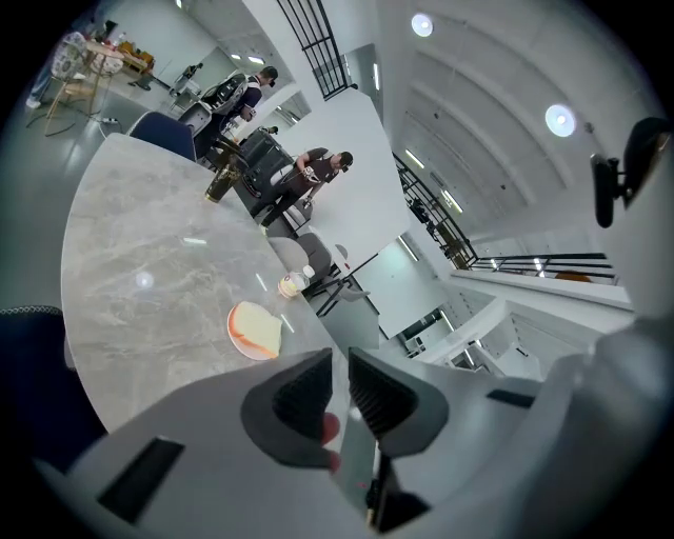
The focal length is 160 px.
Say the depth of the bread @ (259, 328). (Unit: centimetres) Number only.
35.1
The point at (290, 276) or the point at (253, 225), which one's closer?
point at (290, 276)
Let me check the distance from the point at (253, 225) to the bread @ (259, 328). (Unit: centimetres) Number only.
51.2
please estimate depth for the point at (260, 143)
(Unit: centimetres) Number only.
259.2
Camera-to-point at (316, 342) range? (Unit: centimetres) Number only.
53.7
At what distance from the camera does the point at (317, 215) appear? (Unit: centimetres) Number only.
301.2
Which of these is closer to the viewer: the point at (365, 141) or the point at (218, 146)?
point at (218, 146)
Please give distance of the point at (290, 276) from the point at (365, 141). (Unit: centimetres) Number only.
357.9
